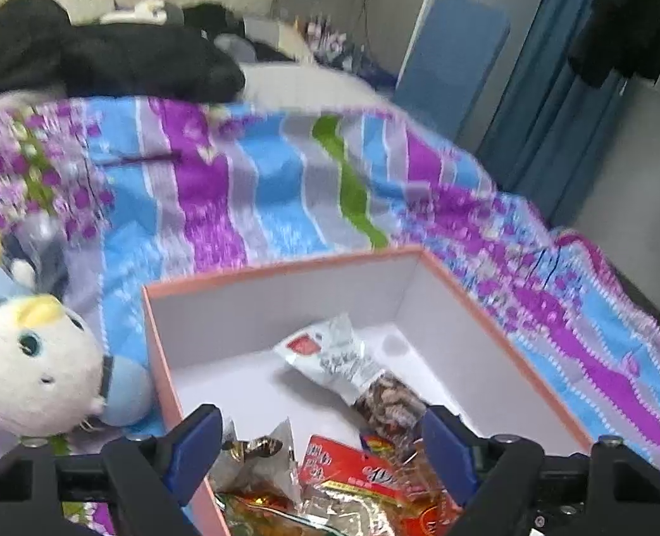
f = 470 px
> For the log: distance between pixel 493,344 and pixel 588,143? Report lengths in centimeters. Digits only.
200.0
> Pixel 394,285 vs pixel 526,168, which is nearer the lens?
pixel 394,285
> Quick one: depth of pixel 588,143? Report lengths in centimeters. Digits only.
198.4
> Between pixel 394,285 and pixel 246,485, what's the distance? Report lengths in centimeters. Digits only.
29.1
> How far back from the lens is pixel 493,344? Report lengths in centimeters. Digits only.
44.8
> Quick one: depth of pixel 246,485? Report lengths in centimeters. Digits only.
33.1
